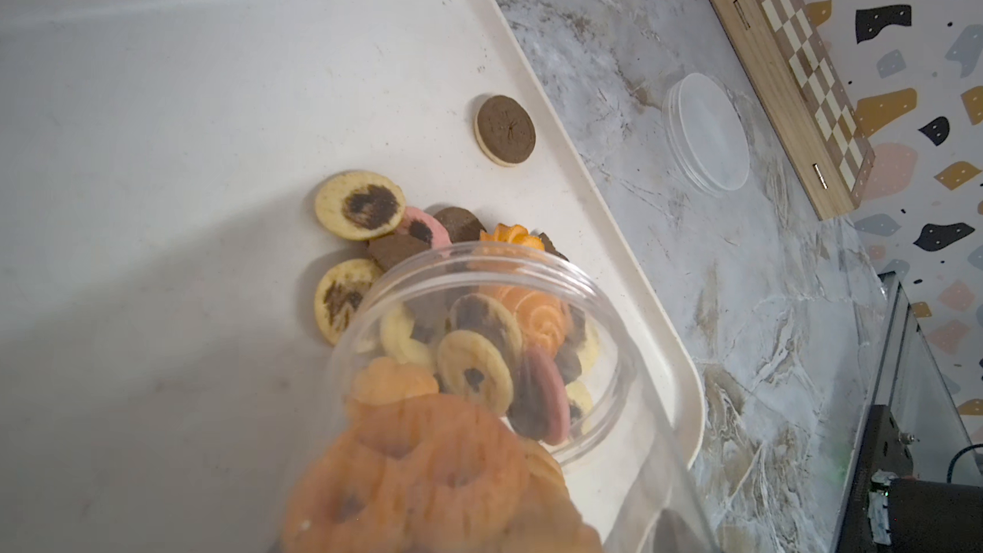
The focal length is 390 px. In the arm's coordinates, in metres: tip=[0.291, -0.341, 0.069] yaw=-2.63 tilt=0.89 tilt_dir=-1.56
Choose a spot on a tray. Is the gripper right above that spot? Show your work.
Tray: pixel (164, 88)
Where the gripper would land: (418, 501)
Error right in the picture ≈ -0.090 m
Error up in the picture ≈ 0.117 m
Picture right, in the arm's axes = (cos(yaw), sin(yaw)) = (cos(-2.63), sin(-2.63)) = (-0.872, -0.490)
Picture up, in the arm's axes = (-sin(yaw), cos(yaw)) = (0.490, -0.872)
Move = error right * picture right + error up * picture up = -0.090 * (-0.872, -0.490) + 0.117 * (0.490, -0.872) = (0.136, -0.058) m
Goal = tip + move = (0.291, -0.341) + (0.136, -0.058) = (0.427, -0.399) m
Length of the move = sqrt(0.136^2 + (-0.058)^2) = 0.148 m
Lined up (within 0.02 m)? 0.148 >= 0.02, so no
